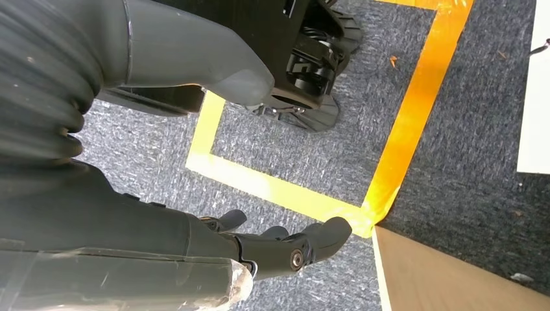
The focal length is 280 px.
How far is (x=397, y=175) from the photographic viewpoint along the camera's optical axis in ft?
2.14

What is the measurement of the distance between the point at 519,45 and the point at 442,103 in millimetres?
183

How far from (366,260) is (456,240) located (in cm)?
20.2

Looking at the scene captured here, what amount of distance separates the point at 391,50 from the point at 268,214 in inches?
19.91

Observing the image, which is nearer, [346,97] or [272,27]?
[272,27]

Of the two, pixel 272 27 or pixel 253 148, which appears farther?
pixel 253 148

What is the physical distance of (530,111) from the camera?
0.56 meters

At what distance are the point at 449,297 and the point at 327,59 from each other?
330 mm

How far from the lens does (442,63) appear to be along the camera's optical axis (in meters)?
0.62

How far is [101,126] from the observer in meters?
0.91

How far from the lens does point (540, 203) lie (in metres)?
0.57

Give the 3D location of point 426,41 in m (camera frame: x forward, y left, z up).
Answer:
(0.633, -0.348, 0.269)

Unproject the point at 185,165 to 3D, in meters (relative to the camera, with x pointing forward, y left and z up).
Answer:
(0.820, 0.261, -0.018)

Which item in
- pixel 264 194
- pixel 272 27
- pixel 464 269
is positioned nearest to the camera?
pixel 272 27

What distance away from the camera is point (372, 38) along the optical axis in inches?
26.30

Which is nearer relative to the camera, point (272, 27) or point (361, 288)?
point (272, 27)

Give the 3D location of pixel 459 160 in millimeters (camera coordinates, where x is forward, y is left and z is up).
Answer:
(613, -411, -2)

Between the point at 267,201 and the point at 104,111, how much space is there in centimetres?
62.4

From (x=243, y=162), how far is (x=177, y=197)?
238mm

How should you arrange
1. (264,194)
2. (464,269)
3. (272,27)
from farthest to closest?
(264,194) > (464,269) > (272,27)

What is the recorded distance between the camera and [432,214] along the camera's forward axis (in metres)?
0.63

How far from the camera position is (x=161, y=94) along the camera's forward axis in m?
0.17

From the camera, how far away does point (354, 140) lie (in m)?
0.68
